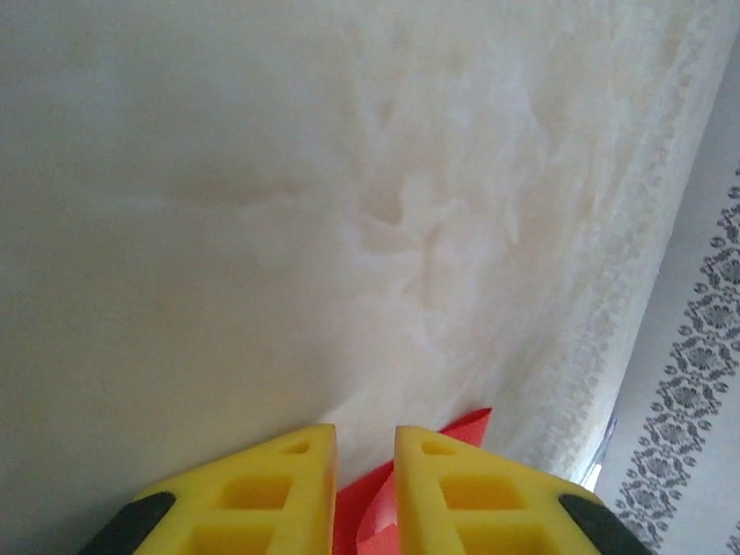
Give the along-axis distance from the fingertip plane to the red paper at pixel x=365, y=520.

0.5 inches more.

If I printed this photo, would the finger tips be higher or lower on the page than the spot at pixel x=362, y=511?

In the photo, the finger tips appear higher than the spot at pixel x=362, y=511.

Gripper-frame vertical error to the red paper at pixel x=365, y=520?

It's 1.5 inches down.

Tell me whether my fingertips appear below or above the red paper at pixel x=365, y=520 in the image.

In the image, the fingertips are above the red paper at pixel x=365, y=520.

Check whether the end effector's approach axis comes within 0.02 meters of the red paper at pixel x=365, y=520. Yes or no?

No

